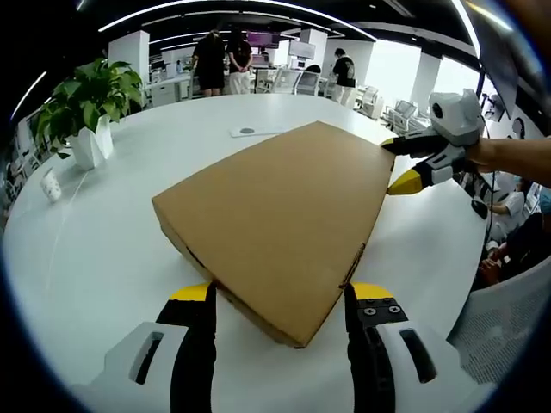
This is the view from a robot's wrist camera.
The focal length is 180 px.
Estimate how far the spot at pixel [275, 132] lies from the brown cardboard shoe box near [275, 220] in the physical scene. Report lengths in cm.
40.1 centimeters
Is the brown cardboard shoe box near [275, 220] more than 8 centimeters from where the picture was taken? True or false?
true
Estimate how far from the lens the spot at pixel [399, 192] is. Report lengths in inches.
7.4 inches
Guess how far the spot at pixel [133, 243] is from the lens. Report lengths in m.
0.182 meters
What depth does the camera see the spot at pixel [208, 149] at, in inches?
14.5 inches
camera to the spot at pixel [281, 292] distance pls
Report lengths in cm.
8.7 centimeters
